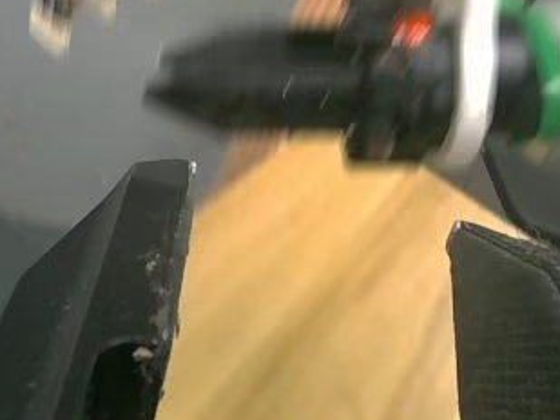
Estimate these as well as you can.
Q: Does the spot at (37, 295) appear closer to the camera than the spot at (354, 149) in this picture?
A: yes
